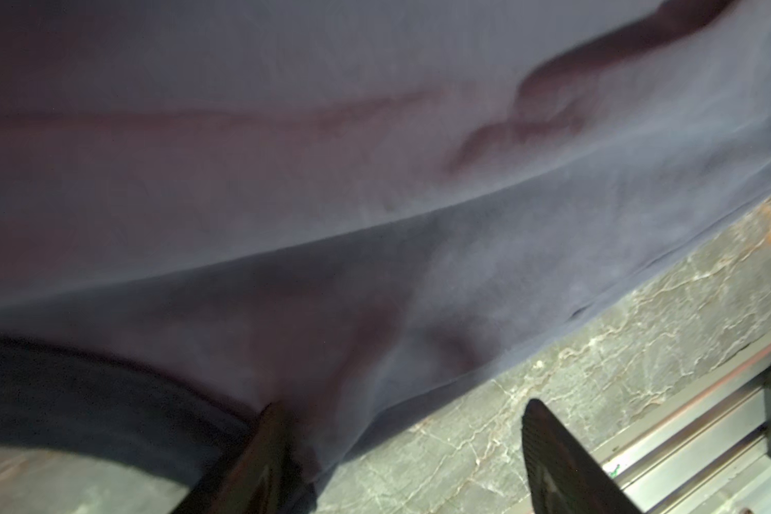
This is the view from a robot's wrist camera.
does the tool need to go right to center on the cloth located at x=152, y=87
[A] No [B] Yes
A
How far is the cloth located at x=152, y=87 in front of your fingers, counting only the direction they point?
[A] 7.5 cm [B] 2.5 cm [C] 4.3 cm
B
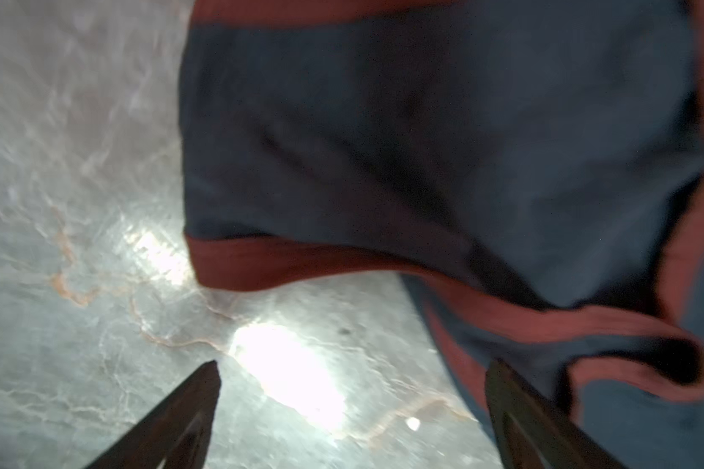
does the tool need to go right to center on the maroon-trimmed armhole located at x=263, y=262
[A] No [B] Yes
A
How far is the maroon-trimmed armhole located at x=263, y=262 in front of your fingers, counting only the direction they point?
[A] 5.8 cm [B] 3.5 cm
B
